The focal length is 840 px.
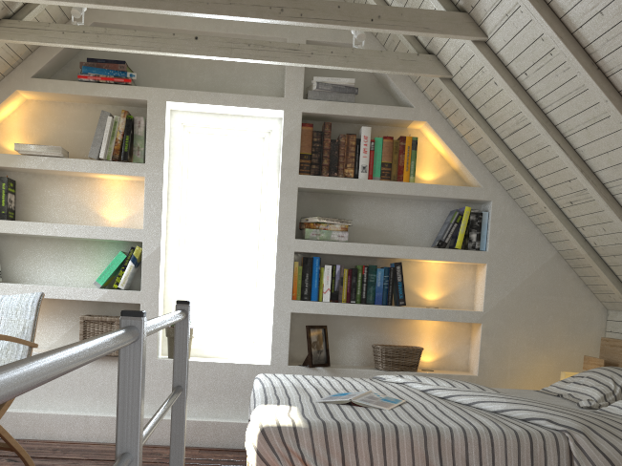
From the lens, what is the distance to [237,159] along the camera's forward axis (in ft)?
16.0

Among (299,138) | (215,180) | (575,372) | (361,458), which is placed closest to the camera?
(361,458)

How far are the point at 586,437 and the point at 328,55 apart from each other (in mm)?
2162

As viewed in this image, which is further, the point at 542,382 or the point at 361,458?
the point at 542,382

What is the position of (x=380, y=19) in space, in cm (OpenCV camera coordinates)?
(27, -80, 343)

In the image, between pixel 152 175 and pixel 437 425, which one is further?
pixel 152 175

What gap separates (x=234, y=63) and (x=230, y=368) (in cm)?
163

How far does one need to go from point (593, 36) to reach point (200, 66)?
8.01 ft

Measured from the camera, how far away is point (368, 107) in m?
4.56

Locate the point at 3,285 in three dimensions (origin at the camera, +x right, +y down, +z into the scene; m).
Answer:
(-1.59, 0.27, 4.39)

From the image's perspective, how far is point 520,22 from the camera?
10.3ft

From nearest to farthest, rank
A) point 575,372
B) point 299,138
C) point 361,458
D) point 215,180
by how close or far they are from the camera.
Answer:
point 361,458, point 575,372, point 299,138, point 215,180

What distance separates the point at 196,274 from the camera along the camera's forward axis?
4.81 meters

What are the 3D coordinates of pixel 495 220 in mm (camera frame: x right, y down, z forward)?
(986, -64, 4570)

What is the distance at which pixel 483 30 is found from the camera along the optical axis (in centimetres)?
344

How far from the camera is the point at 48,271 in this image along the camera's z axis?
15.1 feet

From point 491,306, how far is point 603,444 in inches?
76.9

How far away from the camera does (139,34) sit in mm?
3973

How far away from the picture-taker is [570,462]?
262cm

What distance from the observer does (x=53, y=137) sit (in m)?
4.65

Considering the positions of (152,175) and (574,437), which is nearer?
(574,437)

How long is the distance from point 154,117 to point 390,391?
199 cm

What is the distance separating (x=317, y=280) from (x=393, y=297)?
48cm
